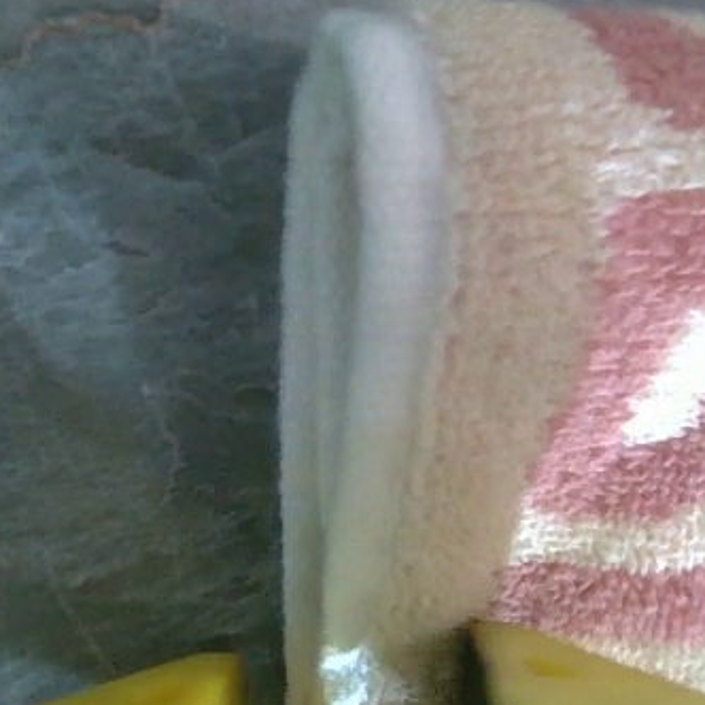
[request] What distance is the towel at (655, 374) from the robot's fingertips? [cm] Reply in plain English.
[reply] I'd put it at 4.7 centimetres.
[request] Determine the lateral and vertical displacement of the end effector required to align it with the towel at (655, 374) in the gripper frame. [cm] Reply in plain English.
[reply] It's 3.2 centimetres right and 3.2 centimetres up in the gripper's frame.
